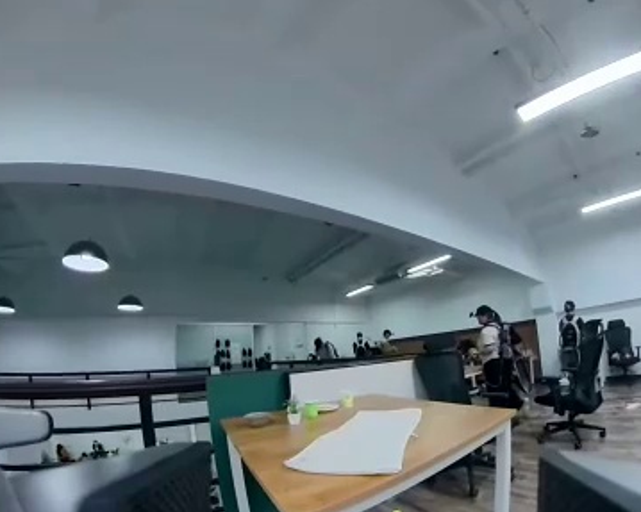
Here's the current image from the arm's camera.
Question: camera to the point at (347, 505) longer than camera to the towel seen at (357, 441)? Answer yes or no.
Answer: No.

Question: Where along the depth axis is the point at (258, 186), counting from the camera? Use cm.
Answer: 188.3 centimetres.

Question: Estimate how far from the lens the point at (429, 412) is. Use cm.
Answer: 99.3 centimetres.

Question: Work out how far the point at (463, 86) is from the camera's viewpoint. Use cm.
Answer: 252.3 centimetres.

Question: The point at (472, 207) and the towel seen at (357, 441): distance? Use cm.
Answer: 366.3 centimetres.

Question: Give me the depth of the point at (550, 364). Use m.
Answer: 3.830 metres.

